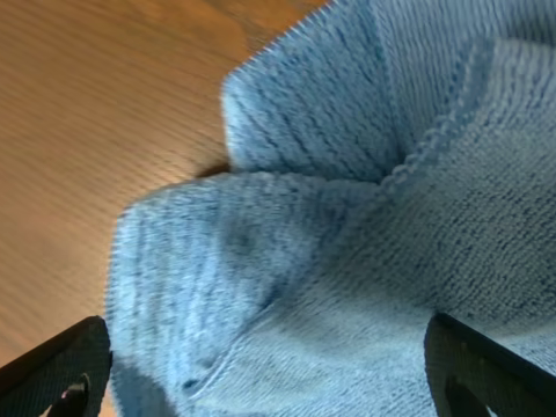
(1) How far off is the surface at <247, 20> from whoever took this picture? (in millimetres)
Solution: Around 132 millimetres.
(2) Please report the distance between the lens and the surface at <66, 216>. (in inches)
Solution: The camera is 6.6 inches from the surface at <66, 216>.
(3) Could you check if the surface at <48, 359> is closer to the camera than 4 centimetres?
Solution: No
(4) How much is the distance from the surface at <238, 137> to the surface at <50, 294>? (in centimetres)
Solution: Looks like 12.8 centimetres.
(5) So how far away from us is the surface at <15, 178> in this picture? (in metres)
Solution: Close to 0.170 metres.
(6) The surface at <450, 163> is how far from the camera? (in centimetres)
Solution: Approximately 10.8 centimetres.
